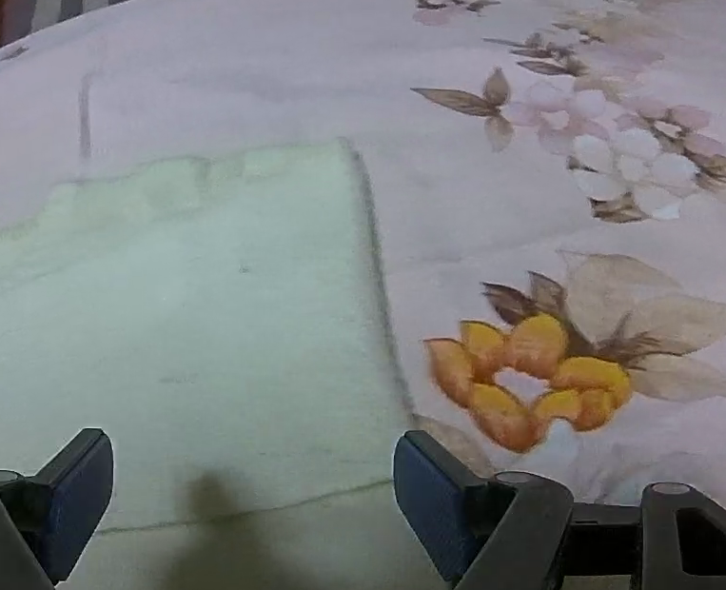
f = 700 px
[request] Tell me how far into the scene the pink floral bedspread at (683,73) sits, measured from the camera. Tell me briefly.
[reply] About 33.9cm from the camera.
